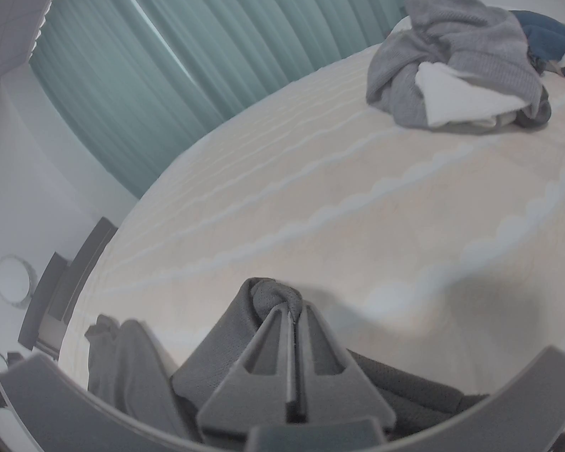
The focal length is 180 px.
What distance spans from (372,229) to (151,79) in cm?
179.4

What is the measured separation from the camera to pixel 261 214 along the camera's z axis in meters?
0.19

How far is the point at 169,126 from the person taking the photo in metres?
1.31

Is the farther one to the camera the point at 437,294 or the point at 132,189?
the point at 132,189

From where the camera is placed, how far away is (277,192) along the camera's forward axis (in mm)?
203

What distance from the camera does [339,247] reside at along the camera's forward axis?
12.3 centimetres

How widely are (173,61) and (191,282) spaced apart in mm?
1592

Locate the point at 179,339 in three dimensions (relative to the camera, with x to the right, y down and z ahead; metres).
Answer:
(-0.095, 0.107, 0.146)

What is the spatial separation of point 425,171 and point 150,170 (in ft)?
7.39

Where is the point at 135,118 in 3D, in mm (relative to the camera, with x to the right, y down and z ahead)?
(-1342, -931, 1231)

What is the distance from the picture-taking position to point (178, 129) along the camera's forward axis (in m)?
1.34

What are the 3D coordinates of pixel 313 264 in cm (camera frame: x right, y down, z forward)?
(2.1, 2.7, 12.7)

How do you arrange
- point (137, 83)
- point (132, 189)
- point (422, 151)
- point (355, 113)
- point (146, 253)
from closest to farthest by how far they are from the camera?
point (422, 151) → point (355, 113) → point (146, 253) → point (137, 83) → point (132, 189)

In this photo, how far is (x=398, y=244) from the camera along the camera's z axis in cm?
10.2

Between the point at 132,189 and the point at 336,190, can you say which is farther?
the point at 132,189

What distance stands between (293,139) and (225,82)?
1257 mm

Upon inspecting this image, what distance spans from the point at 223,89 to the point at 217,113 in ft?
0.64

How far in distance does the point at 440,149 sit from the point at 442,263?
0.347 feet

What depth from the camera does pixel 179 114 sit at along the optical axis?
4.054 ft

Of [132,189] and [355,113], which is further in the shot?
[132,189]

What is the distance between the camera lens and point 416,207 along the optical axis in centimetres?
10.7

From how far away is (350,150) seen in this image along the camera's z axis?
18.1 centimetres

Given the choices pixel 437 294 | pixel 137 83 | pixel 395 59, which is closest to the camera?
pixel 437 294
